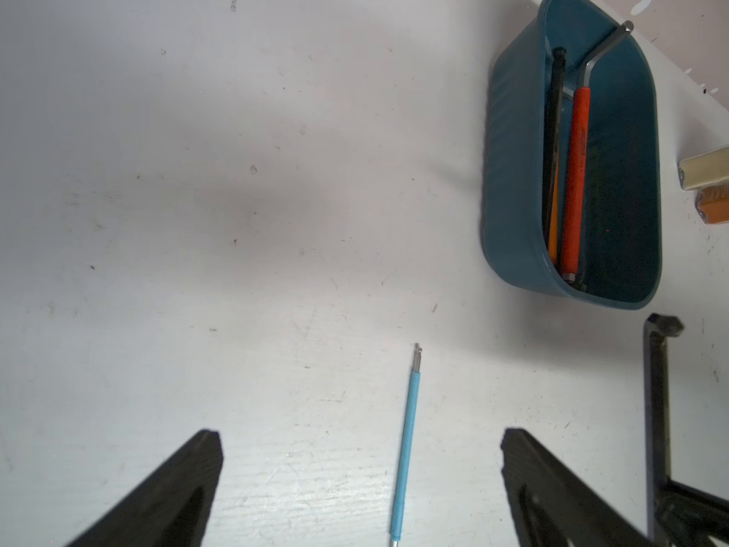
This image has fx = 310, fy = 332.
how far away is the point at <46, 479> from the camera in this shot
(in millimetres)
153 millimetres

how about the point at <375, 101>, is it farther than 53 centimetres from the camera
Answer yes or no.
no

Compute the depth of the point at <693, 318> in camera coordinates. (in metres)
0.424 metres

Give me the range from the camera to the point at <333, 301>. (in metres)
0.220 metres

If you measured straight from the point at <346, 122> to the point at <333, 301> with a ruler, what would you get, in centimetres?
13.0 centimetres

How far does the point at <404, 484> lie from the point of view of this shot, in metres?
0.225 metres

